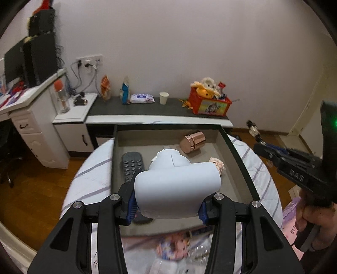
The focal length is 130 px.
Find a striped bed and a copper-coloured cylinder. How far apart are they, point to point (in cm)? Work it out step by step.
Striped bed: pixel (92, 183), depth ~ 23.3 cm
Copper-coloured cylinder: pixel (192, 142), depth ~ 30.4 cm
Difference across the image ~ 23.7 cm
Depth difference = 30.4 - 23.3 = 7.1 cm
Straight-line distance = sqrt(difference across the image**2 + depth difference**2) = sqrt(23.7**2 + 7.1**2) = 24.7 cm
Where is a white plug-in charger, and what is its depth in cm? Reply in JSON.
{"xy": [178, 190], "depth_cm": 7.6}
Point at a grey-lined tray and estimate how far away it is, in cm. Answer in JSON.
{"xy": [238, 160], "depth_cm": 27.4}
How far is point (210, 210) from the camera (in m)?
0.068
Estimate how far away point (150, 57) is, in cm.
87.9
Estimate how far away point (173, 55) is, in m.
0.884
